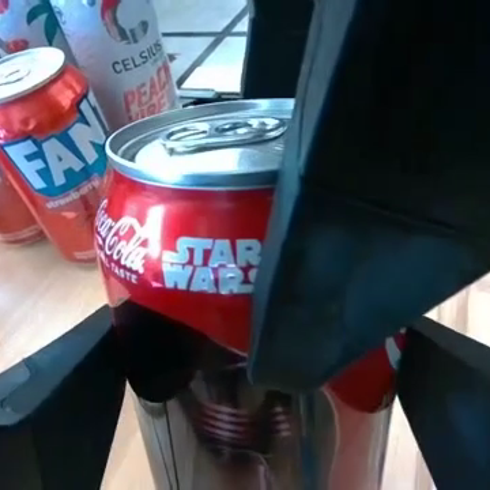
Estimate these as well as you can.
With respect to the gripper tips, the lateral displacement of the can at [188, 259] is fifteen millimetres left.
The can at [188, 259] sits seventy-one millimetres from the camera.
